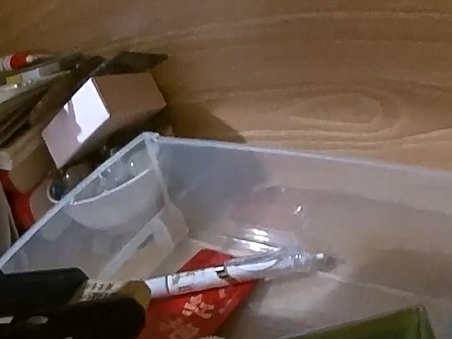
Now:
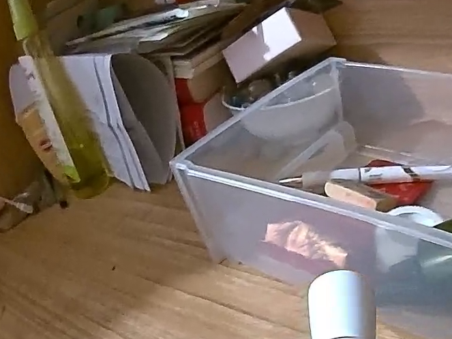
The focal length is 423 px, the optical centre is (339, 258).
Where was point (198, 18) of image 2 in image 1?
[7, 102]
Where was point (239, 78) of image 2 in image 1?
[59, 164]
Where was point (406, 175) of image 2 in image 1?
[222, 281]
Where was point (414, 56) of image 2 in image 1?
[252, 111]
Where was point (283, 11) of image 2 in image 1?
[90, 85]
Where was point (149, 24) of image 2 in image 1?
out of view
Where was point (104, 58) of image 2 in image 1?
out of view
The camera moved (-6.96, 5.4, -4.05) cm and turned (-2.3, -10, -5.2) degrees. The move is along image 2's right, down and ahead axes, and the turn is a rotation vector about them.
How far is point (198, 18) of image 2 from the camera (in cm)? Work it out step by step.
Same point in image 1: (7, 102)
Lens distortion: too large to triangulate
Estimated depth ~ 28.1 cm
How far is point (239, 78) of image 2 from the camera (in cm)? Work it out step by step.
Same point in image 1: (59, 164)
Lens distortion: too large to triangulate
Estimated depth ~ 32.7 cm
